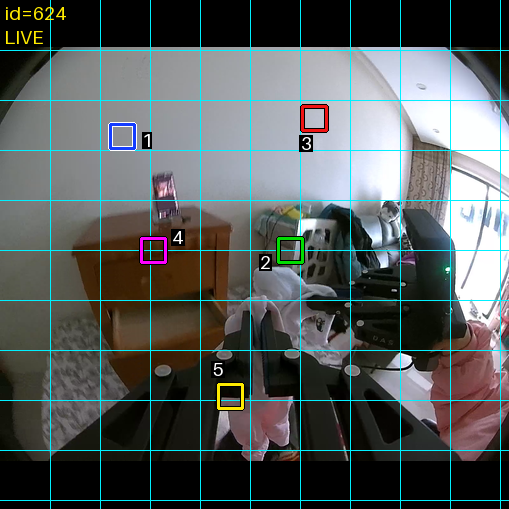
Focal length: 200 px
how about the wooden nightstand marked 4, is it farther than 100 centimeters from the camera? no
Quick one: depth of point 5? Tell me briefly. 6.9 centimeters or so.
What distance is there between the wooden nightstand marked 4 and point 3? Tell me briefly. Around 127.3 centimeters, point to point.
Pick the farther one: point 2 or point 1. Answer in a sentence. Point 2 sits farther back.
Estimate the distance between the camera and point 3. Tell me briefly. 98.6 centimeters from the camera.
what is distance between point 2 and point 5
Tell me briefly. About 97.2 centimeters apart.
